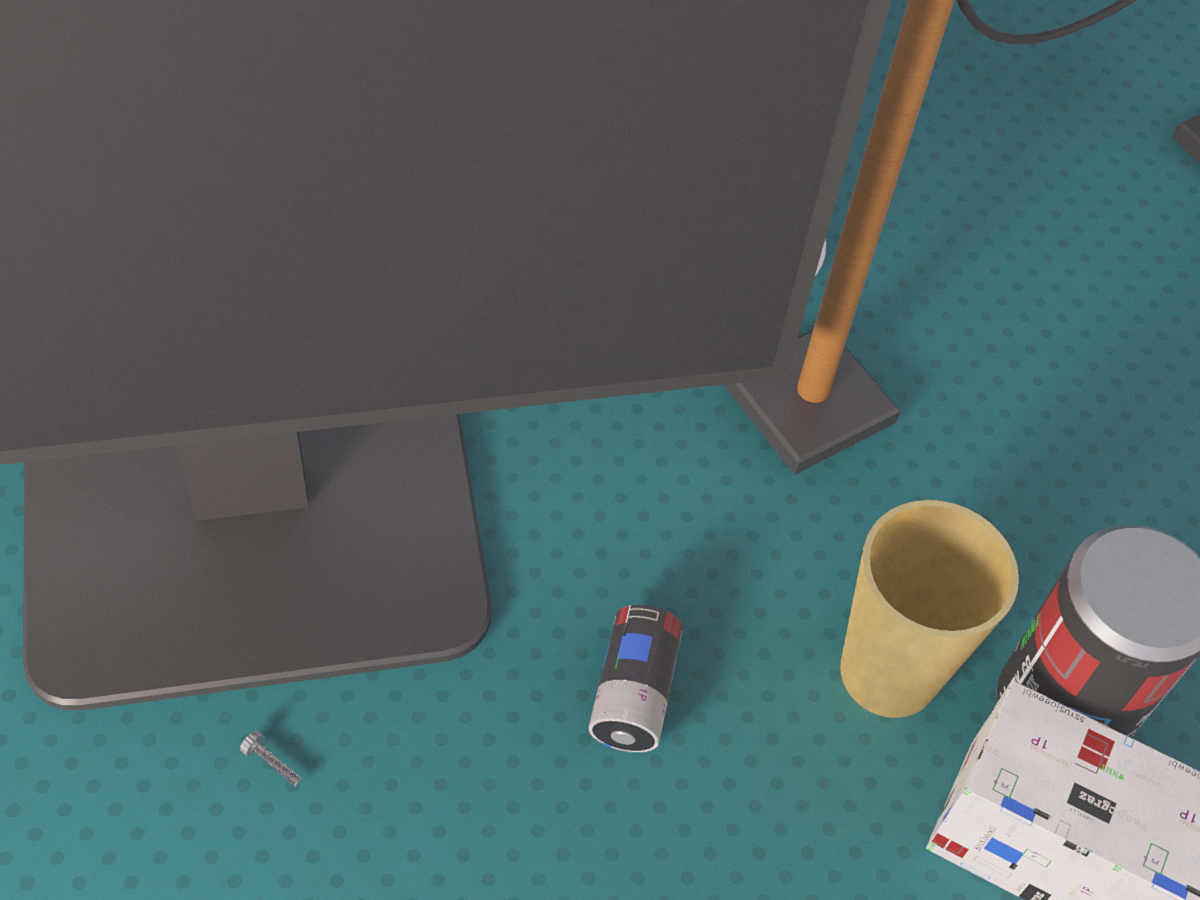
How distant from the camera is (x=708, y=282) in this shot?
71.2cm

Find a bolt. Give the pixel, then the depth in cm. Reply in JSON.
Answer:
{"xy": [257, 748], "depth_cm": 75.2}

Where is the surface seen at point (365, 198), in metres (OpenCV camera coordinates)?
(-0.090, -0.096, 0.629)

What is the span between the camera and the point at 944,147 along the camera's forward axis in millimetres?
1005

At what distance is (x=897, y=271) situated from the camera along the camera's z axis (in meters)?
0.95

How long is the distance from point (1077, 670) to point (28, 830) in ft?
1.53

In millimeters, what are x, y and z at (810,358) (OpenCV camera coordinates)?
(108, -47, 848)

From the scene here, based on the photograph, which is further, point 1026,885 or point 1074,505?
point 1074,505

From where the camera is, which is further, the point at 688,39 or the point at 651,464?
the point at 651,464

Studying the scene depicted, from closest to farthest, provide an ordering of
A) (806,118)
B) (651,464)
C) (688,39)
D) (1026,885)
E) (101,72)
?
(101,72) < (688,39) < (806,118) < (1026,885) < (651,464)

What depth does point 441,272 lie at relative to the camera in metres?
0.67

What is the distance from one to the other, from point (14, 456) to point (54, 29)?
24.9cm

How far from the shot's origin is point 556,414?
2.874 feet

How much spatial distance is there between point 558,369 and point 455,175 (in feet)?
0.46

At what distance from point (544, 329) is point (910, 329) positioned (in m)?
0.29

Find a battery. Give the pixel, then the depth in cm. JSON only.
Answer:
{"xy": [636, 678], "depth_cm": 75.7}

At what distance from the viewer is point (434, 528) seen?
0.82m

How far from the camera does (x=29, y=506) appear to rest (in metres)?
0.81

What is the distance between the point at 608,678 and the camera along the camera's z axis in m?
0.76
